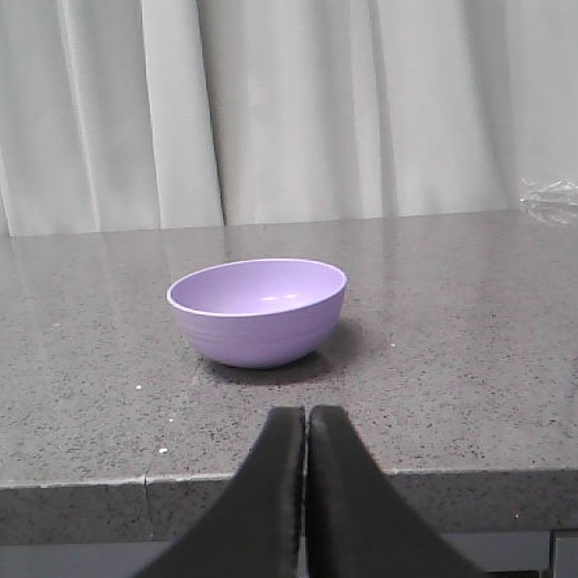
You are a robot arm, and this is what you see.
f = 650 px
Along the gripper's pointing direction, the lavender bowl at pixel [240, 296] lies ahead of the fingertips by 39.3 cm.
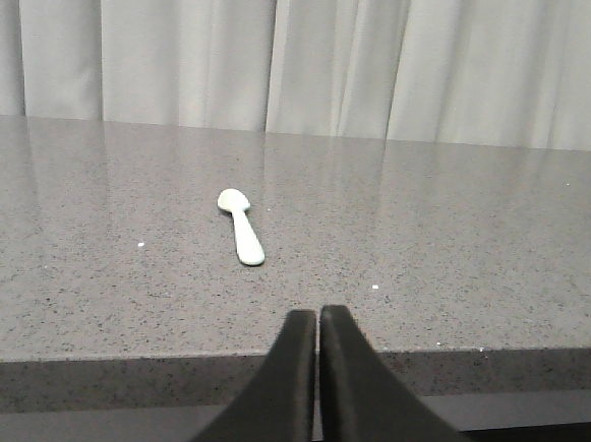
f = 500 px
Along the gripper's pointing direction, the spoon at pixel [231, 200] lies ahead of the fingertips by 38.8 cm.
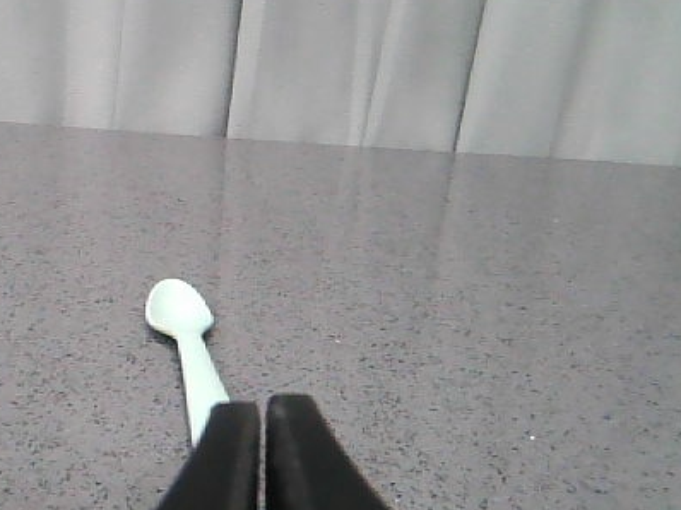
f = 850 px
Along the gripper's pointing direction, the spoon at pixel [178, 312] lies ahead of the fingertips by 26.9 cm.
